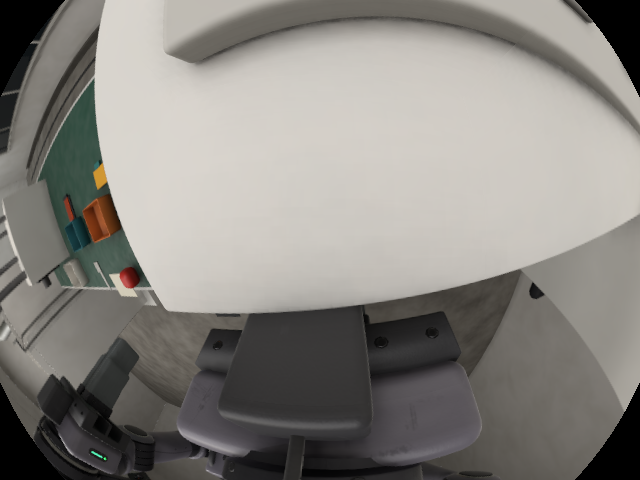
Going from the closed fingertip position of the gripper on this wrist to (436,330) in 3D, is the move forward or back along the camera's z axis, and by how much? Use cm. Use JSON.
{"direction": "back", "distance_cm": 9.9}

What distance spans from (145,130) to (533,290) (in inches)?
21.14

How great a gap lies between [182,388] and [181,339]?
248.3 centimetres

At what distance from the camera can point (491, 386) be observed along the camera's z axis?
154.4 cm

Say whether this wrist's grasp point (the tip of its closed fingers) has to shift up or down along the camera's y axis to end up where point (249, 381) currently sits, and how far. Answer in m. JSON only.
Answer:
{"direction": "down", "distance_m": 0.018}

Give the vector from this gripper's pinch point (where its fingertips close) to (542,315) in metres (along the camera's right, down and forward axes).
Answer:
(1.885, 0.631, 0.826)

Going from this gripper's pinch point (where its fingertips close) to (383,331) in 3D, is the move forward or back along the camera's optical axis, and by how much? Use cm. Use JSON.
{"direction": "back", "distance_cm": 9.3}

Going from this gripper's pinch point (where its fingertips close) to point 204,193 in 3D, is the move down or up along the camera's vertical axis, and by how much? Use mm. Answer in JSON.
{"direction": "up", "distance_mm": 20}

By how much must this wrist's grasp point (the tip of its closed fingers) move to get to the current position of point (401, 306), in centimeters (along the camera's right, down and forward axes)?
(62.9, 50.8, 135.1)

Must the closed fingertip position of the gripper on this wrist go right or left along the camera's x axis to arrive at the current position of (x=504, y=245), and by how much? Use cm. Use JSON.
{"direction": "right", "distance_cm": 3.8}

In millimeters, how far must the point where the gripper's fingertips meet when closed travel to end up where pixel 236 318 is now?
1830

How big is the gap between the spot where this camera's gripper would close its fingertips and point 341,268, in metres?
0.114

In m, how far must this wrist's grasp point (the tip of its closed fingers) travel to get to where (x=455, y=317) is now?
1.992

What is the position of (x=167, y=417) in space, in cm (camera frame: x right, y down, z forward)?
(-496.1, 577.4, 379.1)

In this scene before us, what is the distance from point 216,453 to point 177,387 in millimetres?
4820

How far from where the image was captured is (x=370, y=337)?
0.064 m

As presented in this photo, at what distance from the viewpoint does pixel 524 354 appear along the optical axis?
112.4 cm

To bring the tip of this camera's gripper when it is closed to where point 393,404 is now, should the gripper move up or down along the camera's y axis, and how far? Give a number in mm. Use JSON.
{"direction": "down", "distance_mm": 32}

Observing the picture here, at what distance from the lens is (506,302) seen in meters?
1.485

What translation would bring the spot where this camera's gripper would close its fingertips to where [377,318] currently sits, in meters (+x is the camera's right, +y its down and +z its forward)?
(0.454, 0.620, 1.416)
